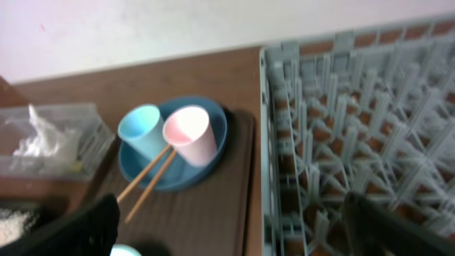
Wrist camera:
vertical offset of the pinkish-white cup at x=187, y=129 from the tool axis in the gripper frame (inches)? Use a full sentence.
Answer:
The TCP, moving up or down in the end effector's frame to center on the pinkish-white cup at x=187, y=129, needs to go 3.8 inches down.
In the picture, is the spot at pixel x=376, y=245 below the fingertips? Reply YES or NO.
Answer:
YES.
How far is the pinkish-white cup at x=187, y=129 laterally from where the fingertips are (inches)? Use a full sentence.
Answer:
The off-center distance of the pinkish-white cup at x=187, y=129 from the gripper centerline is 2.6 inches to the left.
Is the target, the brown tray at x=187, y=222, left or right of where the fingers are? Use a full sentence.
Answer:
Relative to the end effector, the brown tray at x=187, y=222 falls on the left.
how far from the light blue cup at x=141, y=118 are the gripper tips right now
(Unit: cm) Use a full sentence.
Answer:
The distance from the fingertips to the light blue cup at x=141, y=118 is 35.8 centimetres.
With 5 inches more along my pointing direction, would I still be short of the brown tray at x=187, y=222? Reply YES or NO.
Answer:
YES
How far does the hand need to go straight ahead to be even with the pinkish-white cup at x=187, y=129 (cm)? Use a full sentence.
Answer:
For the fingertips to be even with the pinkish-white cup at x=187, y=129, the arm must advance 28.6 centimetres.
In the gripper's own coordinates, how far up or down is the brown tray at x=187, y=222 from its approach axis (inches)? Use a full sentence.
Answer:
The up/down offset of the brown tray at x=187, y=222 from the tool axis, in the gripper frame, is 8.1 inches down.
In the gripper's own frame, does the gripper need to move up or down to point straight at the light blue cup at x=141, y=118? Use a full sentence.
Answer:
For pointing at the light blue cup at x=141, y=118, the required vertical shift in the tool frame is down.
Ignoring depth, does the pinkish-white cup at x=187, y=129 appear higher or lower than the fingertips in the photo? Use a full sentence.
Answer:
In the photo, the pinkish-white cup at x=187, y=129 appears higher than the fingertips.
